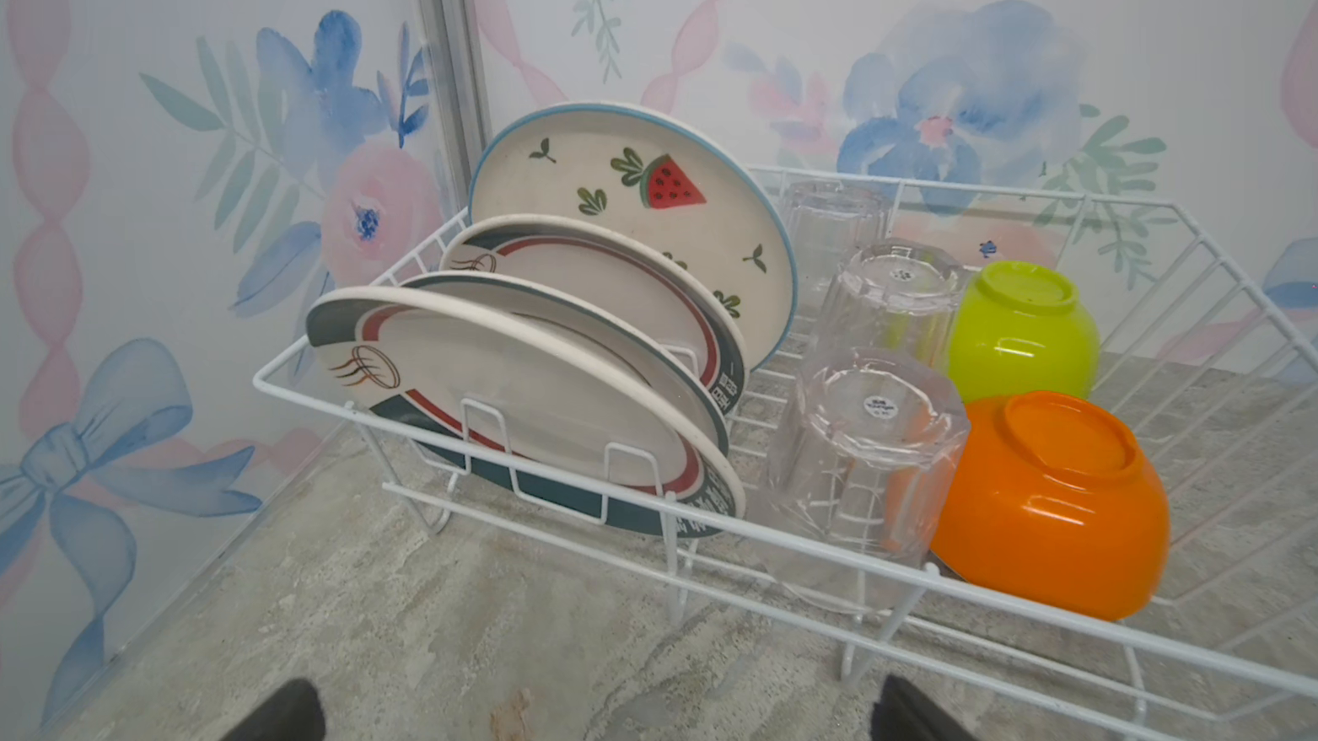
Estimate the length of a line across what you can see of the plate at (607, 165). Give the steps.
Physical size ≈ 17.6 cm
Edge pixels: (499, 133), (795, 285)
Size in the image = √((795 − 499)² + (285 − 133)²) = 333 px
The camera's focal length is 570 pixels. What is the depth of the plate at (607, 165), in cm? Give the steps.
Distance = focal length × physical size ÷ size in the image = 570 × 17.6 ÷ 333 = 30.1 cm
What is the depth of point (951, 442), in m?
0.22
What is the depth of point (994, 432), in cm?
27.5
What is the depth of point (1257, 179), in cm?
37.0
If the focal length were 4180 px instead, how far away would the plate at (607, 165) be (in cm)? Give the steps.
Distance = focal length × physical size ÷ size in the image = 4180 × 17.6 ÷ 333 = 220.9 cm
